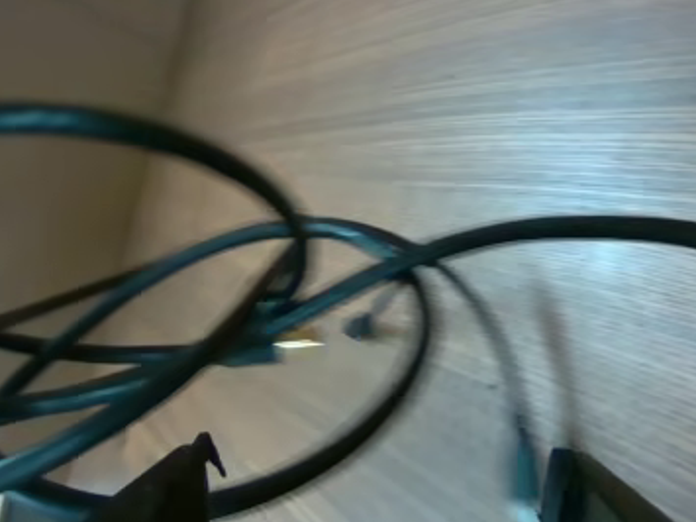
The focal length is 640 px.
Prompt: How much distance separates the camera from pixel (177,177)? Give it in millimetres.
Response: around 816 millimetres

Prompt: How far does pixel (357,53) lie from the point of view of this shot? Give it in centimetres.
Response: around 51.4 centimetres

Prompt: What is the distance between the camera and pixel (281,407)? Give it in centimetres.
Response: around 50.7 centimetres

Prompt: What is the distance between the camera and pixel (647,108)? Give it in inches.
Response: around 11.4 inches

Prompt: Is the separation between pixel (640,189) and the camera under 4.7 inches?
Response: nope

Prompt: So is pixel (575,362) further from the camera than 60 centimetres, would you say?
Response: nope

